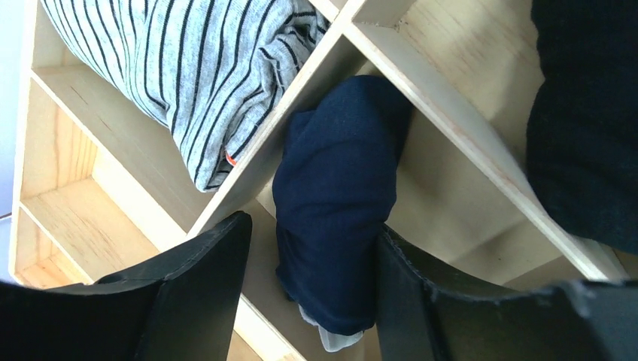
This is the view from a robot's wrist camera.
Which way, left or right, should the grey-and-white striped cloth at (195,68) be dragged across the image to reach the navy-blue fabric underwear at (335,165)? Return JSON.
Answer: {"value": "right"}
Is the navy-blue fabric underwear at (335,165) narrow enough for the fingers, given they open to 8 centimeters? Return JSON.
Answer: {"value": true}
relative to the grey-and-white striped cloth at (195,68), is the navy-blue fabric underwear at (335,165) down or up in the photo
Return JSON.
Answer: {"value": "down"}
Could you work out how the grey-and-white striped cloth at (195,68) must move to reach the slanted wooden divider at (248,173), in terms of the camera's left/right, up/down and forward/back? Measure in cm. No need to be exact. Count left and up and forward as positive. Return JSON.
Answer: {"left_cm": -1, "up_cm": -3, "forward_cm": 1}
